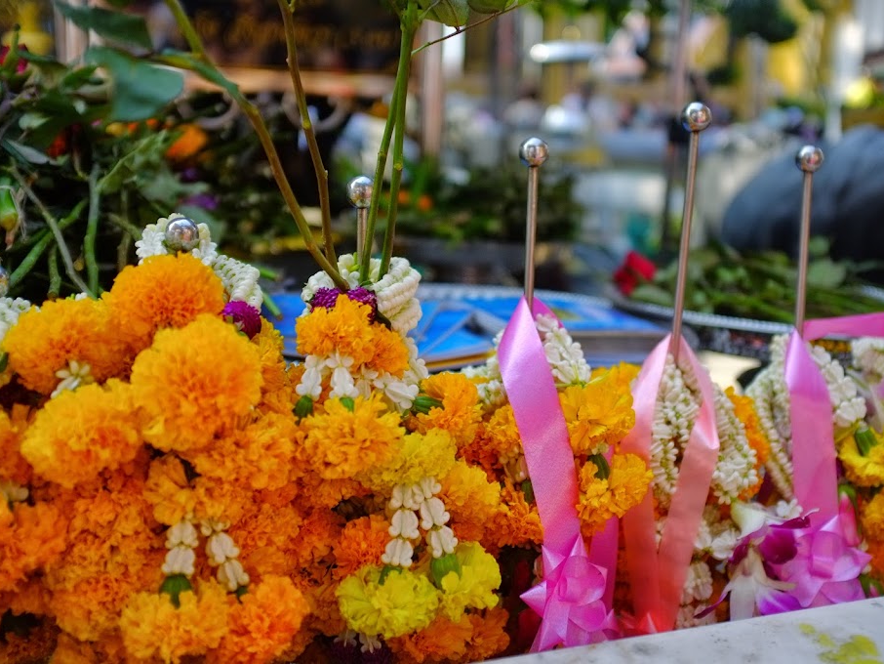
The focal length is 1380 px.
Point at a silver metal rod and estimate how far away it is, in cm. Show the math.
Pixel: (695, 126)
Endpoints: (674, 360), (699, 102)
Span in pixels = √((699 − 674)² + (360 − 102)²) = 259 px
Actual span ≈ 14.0 cm
Depth = focal length × actual span ÷ span in pixels = 1380 × 14.0 ÷ 259 = 74.6 cm
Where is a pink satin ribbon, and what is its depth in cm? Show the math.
Pixel: (554, 496)
Endpoints: (519, 304), (582, 643)
Span in pixels = √((582 − 519)² + (643 − 304)²) = 345 px
Actual span ≈ 17.5 cm
Depth = focal length × actual span ÷ span in pixels = 1380 × 17.5 ÷ 345 = 70.0 cm
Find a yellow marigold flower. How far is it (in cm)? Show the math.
Pixel: (195, 383)
Endpoints: (146, 438), (239, 334)
Span in pixels = √((239 − 146)² + (438 − 334)²) = 140 px
Actual span ≈ 6.1 cm
Depth = focal length × actual span ÷ span in pixels = 1380 × 6.1 ÷ 140 = 60.1 cm
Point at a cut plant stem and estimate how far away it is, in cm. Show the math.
Pixel: (399, 129)
Endpoints: (382, 277), (411, 3)
Span in pixels = √((411 − 382)² + (277 − 3)²) = 276 px
Actual span ≈ 13.3 cm
Depth = focal length × actual span ÷ span in pixels = 1380 × 13.3 ÷ 276 = 66.5 cm
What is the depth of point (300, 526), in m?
0.663
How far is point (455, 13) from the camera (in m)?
0.646
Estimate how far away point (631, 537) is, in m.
0.749
